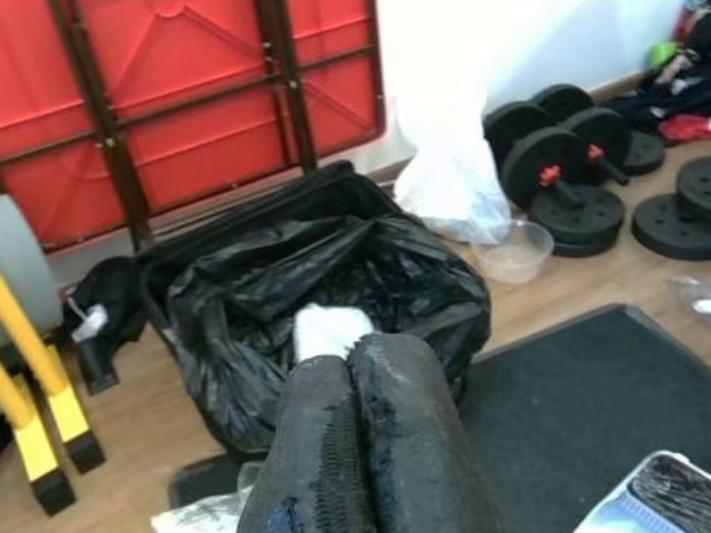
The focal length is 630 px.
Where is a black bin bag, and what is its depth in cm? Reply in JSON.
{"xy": [328, 242], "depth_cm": 104.9}
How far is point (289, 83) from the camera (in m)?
1.201
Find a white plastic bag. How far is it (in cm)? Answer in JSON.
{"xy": [448, 187], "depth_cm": 132.9}
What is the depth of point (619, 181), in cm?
131.5
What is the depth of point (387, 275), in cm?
109.4
